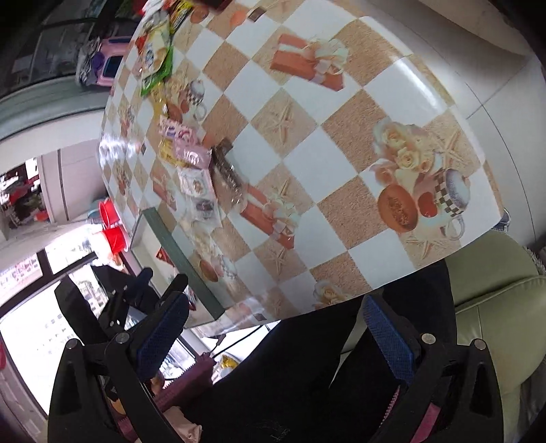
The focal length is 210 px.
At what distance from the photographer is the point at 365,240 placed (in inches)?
8.72

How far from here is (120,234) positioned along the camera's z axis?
5.821 feet

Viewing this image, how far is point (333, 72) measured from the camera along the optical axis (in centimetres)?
16.4

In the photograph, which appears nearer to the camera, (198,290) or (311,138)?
(311,138)

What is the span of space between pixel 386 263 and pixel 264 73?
0.27m

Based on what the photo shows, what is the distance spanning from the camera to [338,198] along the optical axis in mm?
221

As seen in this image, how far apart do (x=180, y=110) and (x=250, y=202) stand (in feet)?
0.67

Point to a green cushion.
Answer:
(494,306)

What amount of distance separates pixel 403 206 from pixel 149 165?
1.489ft

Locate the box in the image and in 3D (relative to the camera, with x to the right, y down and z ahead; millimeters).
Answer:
(177, 252), at (-207, 41, 411)

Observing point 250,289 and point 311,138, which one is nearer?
point 311,138

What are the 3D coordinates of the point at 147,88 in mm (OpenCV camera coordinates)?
(-256, -290, 287)

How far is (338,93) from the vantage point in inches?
6.81

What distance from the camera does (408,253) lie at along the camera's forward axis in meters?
0.20

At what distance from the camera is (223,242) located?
34.1 centimetres

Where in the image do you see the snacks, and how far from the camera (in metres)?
[198,180], 0.280 metres

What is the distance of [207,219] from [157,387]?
0.26 metres

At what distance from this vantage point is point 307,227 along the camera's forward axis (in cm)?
25.4

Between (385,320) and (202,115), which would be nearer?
(385,320)

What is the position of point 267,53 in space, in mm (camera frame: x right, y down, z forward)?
(-10, -216, 184)
